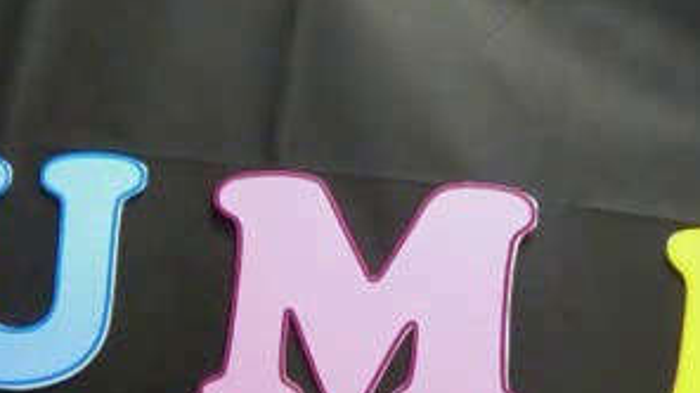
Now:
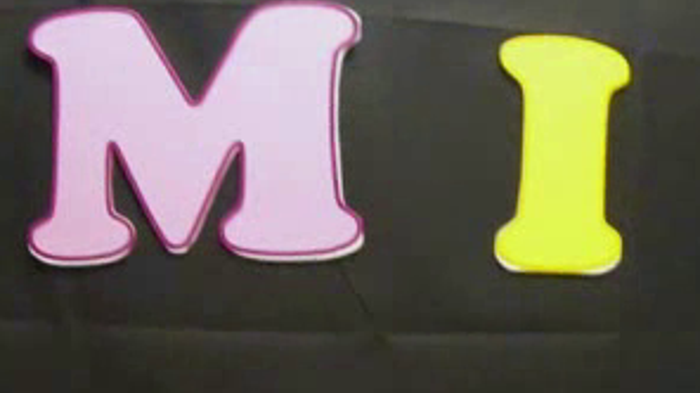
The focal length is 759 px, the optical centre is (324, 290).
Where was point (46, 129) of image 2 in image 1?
[226, 288]
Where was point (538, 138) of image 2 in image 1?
[696, 330]
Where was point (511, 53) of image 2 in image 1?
[678, 245]
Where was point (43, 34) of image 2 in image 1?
[230, 192]
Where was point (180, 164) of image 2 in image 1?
[354, 337]
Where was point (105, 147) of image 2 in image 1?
[282, 314]
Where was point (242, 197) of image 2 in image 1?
[411, 375]
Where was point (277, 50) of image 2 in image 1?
[457, 233]
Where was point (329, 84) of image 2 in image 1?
[504, 270]
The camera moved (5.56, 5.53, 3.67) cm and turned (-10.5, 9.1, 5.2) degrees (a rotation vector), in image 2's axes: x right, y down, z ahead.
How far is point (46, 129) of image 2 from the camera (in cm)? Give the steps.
Same point in image 1: (226, 288)
Lens distortion: too large to triangulate
Depth by eye: about 76.1 cm
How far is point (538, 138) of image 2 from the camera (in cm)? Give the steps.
Same point in image 1: (696, 330)
Lens distortion: too large to triangulate
Depth by eye: about 83.3 cm
